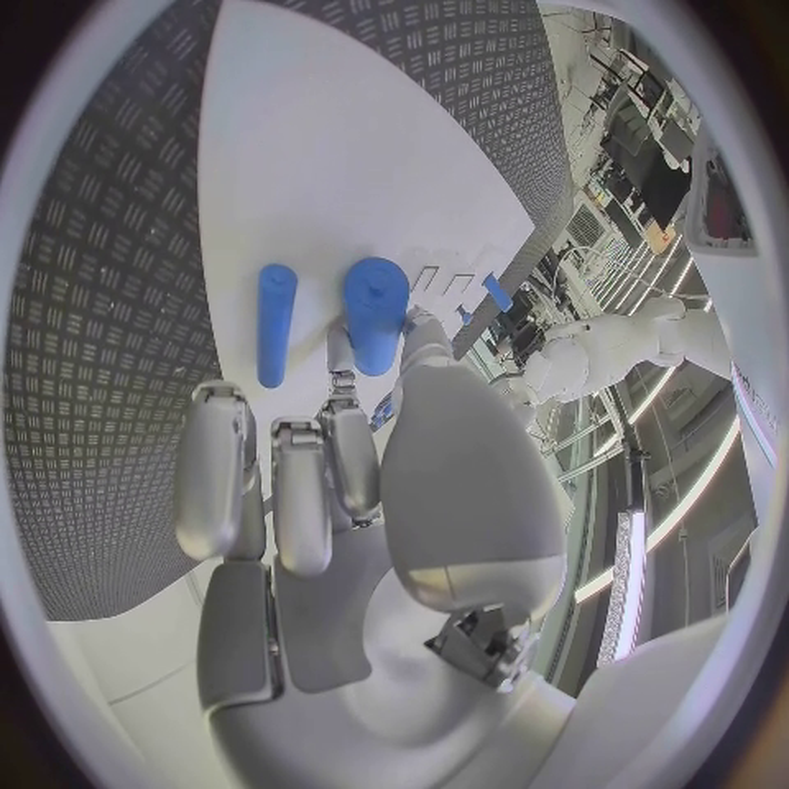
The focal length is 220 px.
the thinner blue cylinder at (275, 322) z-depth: 76 mm
